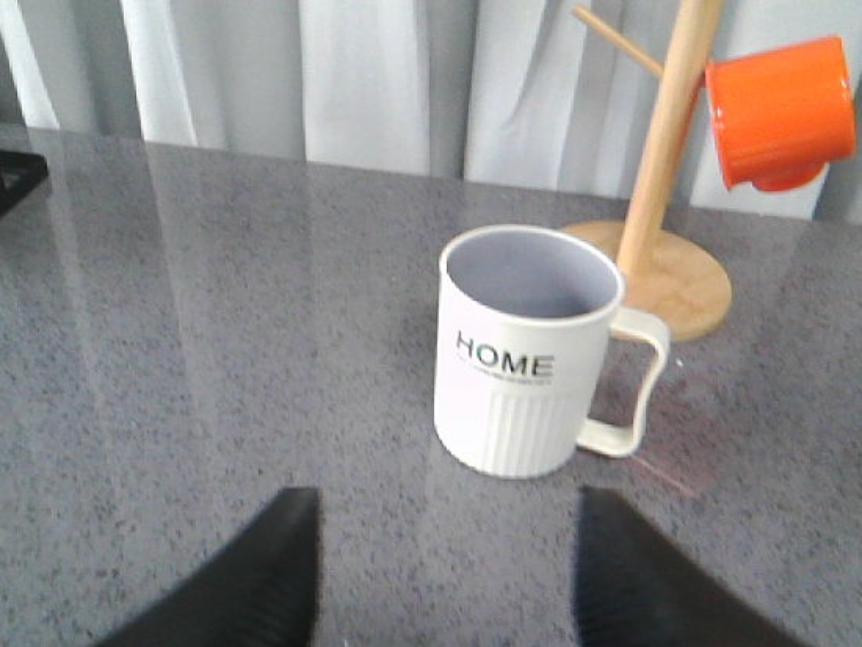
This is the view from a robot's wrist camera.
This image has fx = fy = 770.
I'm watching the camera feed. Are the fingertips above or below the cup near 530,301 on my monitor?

below

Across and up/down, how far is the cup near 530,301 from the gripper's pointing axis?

3.8 centimeters right and 4.1 centimeters down

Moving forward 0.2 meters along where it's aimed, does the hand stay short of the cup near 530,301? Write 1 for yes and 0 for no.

1

